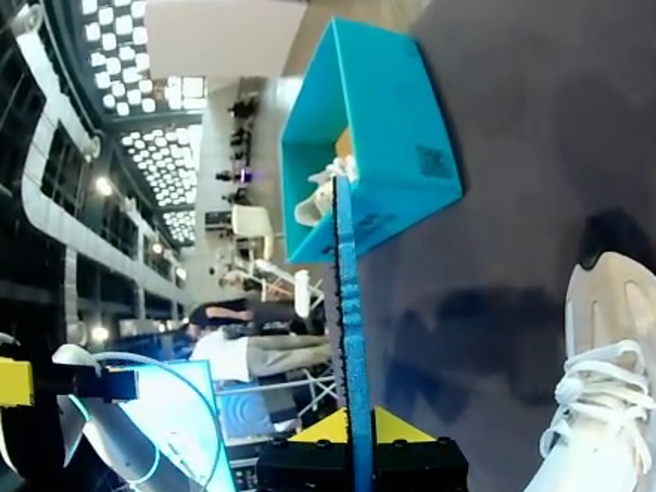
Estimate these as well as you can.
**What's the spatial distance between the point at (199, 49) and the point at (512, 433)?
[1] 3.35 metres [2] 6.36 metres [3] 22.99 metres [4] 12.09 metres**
[2]

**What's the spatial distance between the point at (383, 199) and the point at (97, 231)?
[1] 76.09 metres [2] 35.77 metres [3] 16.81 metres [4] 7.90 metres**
[4]

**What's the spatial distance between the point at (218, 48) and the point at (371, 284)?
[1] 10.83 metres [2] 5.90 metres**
[2]

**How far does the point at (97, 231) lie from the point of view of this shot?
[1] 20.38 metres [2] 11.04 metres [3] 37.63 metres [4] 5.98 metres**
[4]

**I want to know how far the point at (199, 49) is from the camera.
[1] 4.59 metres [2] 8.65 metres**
[1]

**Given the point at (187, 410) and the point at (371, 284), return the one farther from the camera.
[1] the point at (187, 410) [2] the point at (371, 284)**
[1]

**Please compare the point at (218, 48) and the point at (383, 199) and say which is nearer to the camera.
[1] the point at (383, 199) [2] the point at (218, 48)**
[1]

